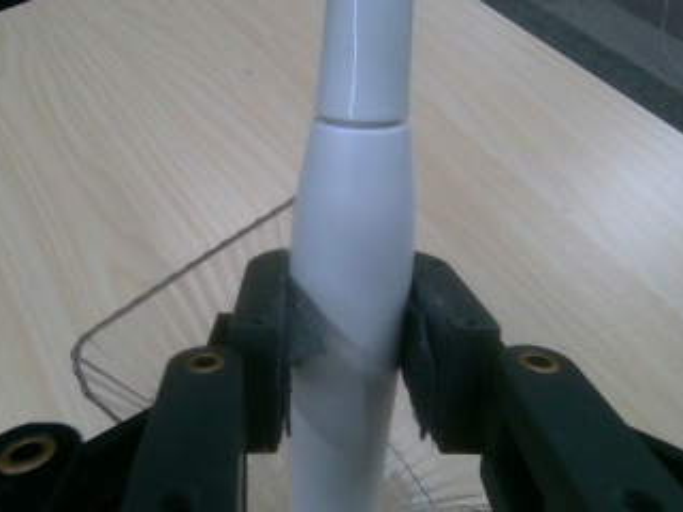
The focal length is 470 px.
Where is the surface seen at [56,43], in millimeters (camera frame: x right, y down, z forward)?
(-228, -170, 350)

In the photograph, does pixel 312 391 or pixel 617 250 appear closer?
pixel 312 391

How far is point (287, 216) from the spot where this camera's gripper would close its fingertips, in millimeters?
172

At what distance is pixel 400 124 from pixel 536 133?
0.276m

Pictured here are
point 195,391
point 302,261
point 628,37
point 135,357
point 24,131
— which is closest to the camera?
point 195,391

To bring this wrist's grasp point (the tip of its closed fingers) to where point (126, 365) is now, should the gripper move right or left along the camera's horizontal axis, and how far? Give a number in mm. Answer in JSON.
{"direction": "left", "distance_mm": 108}

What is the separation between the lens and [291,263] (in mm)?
91

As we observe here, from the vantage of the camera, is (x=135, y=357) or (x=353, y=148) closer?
(x=353, y=148)

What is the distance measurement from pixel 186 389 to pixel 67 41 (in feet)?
1.308

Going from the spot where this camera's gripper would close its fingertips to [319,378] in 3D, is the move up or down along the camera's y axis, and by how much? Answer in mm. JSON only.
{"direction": "down", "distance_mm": 18}

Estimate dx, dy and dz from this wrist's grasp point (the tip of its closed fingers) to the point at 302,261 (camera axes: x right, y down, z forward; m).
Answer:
(-0.006, -0.005, -0.026)

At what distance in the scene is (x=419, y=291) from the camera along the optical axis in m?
0.090

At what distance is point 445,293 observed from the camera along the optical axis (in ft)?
0.281

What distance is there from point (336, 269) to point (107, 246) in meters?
0.223

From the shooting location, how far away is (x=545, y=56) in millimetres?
362

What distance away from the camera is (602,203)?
0.969 ft

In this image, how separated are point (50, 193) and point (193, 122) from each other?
103 mm

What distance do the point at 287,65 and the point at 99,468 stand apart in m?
0.333

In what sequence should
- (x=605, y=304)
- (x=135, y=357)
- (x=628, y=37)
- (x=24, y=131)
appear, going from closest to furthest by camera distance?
(x=135, y=357)
(x=605, y=304)
(x=24, y=131)
(x=628, y=37)

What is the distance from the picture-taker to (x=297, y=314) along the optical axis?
0.294ft

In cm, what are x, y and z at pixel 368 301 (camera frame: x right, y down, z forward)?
(0.5, 0.8, 8.7)

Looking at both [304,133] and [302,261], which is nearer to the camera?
[302,261]

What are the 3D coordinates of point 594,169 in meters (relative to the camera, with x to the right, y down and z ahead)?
(0.160, -0.055, 0.308)

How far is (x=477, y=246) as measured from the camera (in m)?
0.275

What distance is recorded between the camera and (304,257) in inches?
3.41

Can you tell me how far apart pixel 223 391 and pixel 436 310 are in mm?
40

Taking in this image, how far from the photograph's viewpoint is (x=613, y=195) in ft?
0.980
